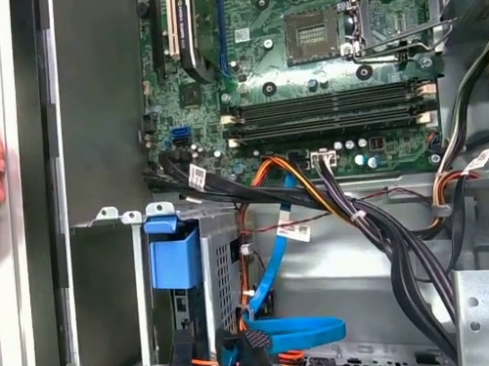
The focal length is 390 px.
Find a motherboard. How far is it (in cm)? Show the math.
Location: (299, 60)
Endpoints: (143, 72), (440, 68)
Span in pixels = √((440 − 143)² + (72 − 68)²) = 297 px
Real span ≈ 25.0 cm
Depth = focal length × real span ÷ span in pixels = 390 × 25.0 ÷ 297 = 32.8 cm
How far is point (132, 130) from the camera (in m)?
0.345
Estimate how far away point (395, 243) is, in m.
0.236
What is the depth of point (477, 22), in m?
0.256
